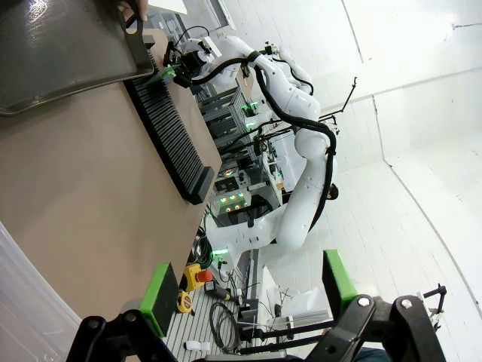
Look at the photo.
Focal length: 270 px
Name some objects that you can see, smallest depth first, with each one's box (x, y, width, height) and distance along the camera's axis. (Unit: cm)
- black ribbed rack: [124, 75, 91, 129]; 66.9 cm
- yellow tape measure: [177, 291, 17, 24]; 74.5 cm

